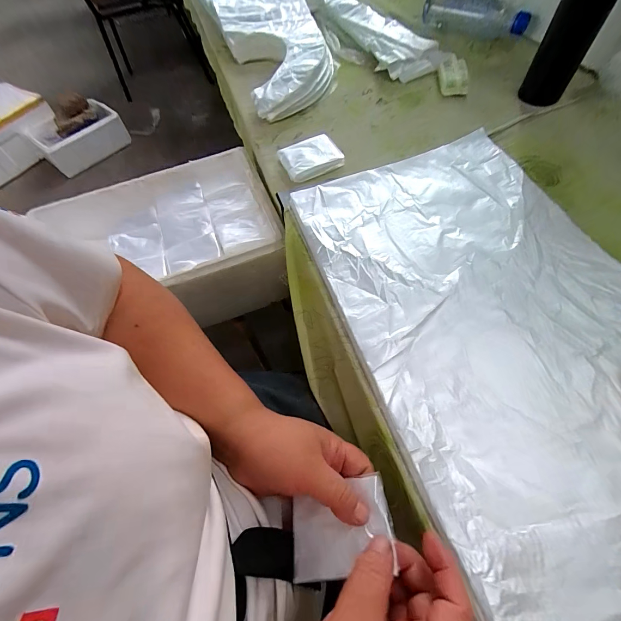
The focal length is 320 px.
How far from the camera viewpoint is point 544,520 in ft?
0.807

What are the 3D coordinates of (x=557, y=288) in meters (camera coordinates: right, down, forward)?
(0.264, -0.023, 0.339)

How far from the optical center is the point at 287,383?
0.437 m

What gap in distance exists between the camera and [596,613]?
0.716ft

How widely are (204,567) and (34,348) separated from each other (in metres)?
0.157

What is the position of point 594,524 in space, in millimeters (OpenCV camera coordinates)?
(216, 163, 241)

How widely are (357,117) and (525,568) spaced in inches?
24.28

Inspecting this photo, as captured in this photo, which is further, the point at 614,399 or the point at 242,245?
the point at 242,245

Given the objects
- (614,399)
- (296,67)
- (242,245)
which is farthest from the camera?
(296,67)

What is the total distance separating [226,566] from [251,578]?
0.050m

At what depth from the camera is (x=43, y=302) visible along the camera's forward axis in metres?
0.205

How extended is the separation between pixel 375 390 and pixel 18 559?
0.261 metres

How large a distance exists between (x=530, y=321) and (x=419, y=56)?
1.729 ft

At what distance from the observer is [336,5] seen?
0.741m

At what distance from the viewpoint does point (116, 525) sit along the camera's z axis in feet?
0.487

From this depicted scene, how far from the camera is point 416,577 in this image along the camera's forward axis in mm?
230

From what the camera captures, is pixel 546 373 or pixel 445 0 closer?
pixel 546 373

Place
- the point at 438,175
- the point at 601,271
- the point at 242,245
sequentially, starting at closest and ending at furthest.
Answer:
the point at 601,271 → the point at 438,175 → the point at 242,245

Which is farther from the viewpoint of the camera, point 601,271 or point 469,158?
point 469,158

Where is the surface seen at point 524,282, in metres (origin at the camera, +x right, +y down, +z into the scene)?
(0.233, -0.030, 0.344)

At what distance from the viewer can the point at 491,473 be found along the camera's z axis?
26.6 cm

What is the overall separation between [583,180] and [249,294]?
520 mm

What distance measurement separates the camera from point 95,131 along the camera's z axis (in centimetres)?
145.8
